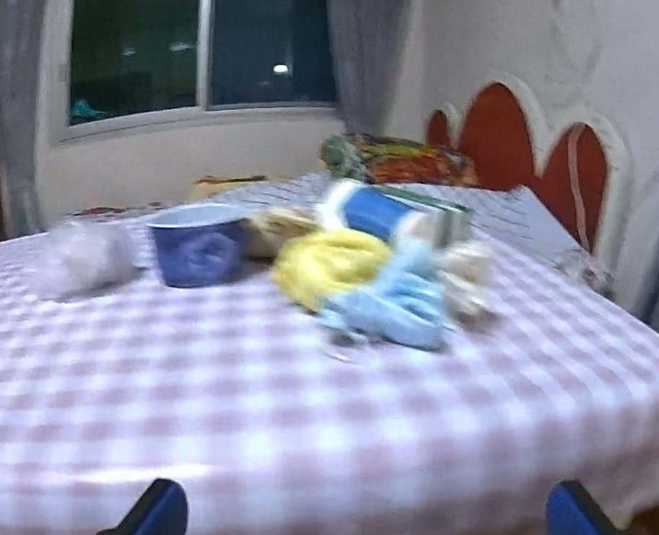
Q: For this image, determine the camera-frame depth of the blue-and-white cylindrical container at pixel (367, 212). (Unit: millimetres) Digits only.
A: 359
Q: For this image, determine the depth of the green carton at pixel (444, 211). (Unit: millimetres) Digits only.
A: 368
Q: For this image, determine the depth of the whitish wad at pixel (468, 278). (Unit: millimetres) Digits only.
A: 256
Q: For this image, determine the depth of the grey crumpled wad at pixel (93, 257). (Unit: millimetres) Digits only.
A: 320
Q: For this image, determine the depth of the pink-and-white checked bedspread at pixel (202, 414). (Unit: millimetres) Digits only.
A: 181
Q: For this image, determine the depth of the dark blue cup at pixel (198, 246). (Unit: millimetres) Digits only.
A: 318
